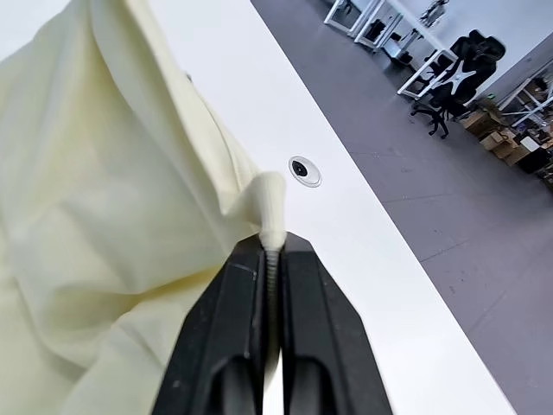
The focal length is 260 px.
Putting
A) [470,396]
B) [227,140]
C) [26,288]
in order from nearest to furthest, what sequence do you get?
[227,140] < [26,288] < [470,396]

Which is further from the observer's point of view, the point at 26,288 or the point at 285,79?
the point at 285,79

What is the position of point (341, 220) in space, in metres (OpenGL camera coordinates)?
(0.092, 0.001, -0.367)

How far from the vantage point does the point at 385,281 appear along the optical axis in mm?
345

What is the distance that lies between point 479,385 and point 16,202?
49.3 cm

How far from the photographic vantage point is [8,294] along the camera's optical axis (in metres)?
0.151

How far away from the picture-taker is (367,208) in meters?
0.414

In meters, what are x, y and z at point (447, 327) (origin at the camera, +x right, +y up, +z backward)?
(0.232, -0.143, -0.356)

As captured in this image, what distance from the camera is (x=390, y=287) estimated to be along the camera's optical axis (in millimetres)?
343

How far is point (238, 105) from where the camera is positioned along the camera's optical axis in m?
0.393

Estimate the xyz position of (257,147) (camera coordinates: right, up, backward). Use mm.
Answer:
(-26, 103, -363)

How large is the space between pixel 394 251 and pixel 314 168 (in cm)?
17.2

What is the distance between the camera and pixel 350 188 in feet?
1.385

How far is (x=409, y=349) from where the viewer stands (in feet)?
0.992

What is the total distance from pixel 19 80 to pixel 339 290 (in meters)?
0.228

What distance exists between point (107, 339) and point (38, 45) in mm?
178

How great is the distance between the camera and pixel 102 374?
146 mm

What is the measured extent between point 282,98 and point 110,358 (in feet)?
1.475

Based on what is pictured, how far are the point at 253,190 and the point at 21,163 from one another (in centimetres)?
16.2

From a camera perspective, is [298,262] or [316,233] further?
[316,233]

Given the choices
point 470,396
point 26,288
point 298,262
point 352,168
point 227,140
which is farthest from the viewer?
point 352,168

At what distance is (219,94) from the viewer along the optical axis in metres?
0.384

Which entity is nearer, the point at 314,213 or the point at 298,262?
the point at 298,262
